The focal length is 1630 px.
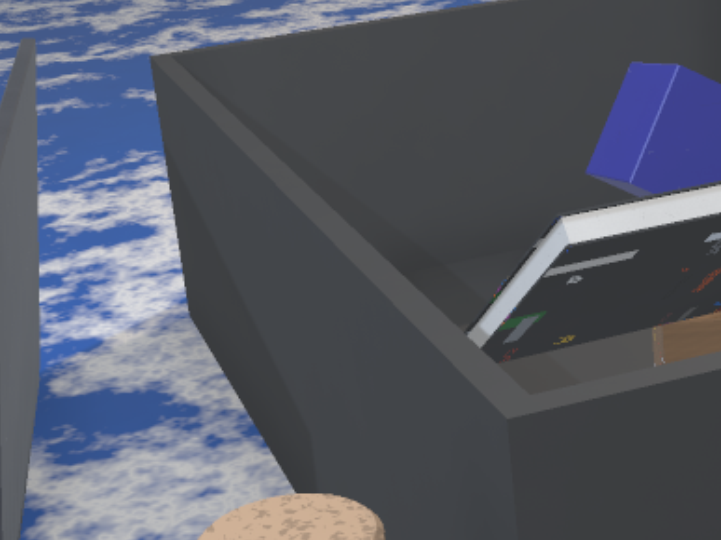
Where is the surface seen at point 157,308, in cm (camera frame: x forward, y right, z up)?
(107.2, -13.3, -2.5)

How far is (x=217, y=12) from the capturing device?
2.13m

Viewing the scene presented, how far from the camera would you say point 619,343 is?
0.92 m

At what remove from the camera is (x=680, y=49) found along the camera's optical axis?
1.08 metres

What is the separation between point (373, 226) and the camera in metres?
1.06

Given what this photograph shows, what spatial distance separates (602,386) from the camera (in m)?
0.46

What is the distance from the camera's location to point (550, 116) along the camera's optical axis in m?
1.07

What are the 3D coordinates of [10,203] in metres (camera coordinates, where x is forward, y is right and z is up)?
(0.709, -0.151, 0.029)

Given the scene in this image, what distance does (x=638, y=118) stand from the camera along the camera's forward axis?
2.557 ft

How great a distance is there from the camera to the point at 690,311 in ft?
2.18

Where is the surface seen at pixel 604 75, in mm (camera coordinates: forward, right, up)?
(1075, 162, 129)

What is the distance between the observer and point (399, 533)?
1.968 ft
